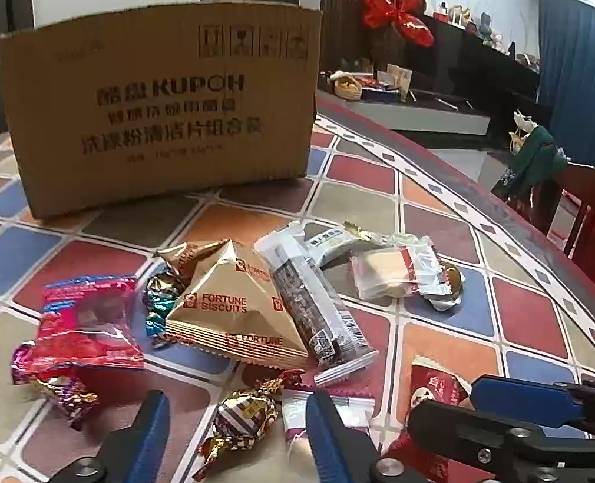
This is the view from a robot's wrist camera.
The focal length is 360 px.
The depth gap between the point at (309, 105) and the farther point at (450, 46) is 2.41m.
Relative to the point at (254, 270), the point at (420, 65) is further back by 2.49m.
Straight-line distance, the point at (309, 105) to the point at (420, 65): 2.95m.
